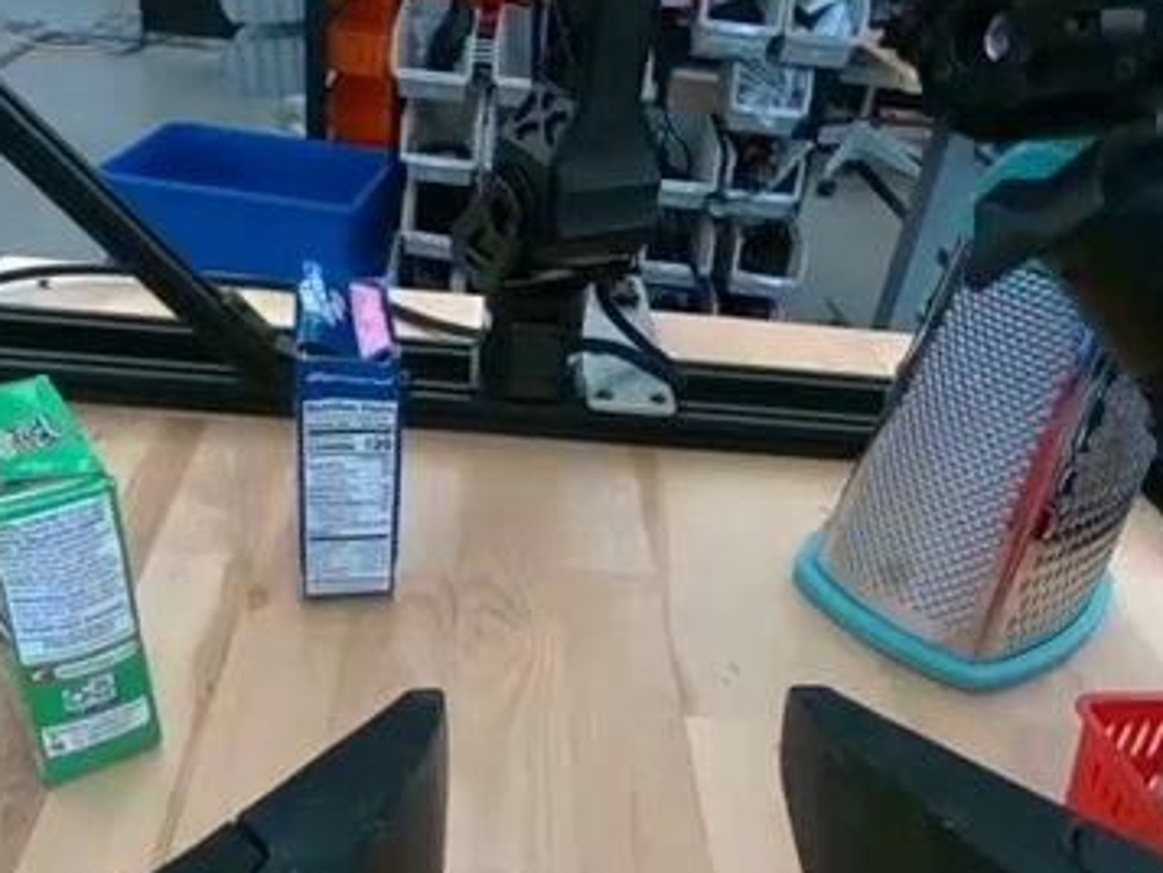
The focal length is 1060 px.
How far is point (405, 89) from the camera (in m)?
2.06
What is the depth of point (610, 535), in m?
0.53
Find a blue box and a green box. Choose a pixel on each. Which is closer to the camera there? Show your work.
Blue box: pixel (350, 369), depth ≈ 40.0 cm
Green box: pixel (24, 477), depth ≈ 31.5 cm
Compare the depths: 31.5 < 40.0
Closer: green box
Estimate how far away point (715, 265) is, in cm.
217.3
